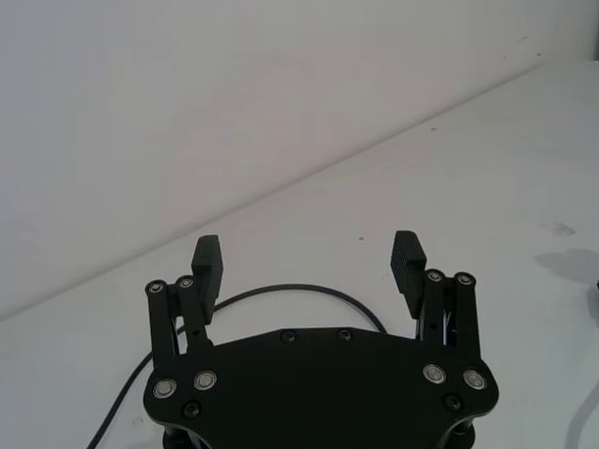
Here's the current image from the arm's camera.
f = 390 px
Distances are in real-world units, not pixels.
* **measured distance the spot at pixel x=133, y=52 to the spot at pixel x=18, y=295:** 296 mm
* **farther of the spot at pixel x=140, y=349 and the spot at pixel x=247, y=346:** The spot at pixel x=140, y=349
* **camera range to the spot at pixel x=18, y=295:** 424 mm
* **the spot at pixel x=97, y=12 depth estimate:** 359 mm
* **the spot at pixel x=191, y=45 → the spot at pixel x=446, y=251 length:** 346 mm
